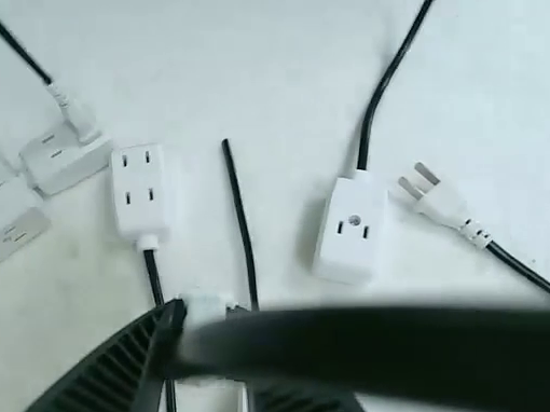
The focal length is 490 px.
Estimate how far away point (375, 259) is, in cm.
22.3
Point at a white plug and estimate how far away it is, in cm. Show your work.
Location: (349, 239)
Endpoints: (324, 220), (382, 232)
Apparent size = √((382 − 324)² + (232 − 220)²) = 59 px
Physical size ≈ 2.7 cm
Distance from the camera = focal length × physical size / apparent size = 490 × 2.7 / 59 = 22.4 cm
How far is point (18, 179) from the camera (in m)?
0.25
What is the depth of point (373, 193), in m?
0.23
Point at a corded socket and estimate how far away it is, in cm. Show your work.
Location: (57, 162)
Endpoints: (26, 175), (103, 135)
Apparent size = √((103 − 26)² + (175 − 135)²) = 87 px
Physical size ≈ 4.6 cm
Distance from the camera = focal length × physical size / apparent size = 490 × 4.6 / 87 = 25.9 cm
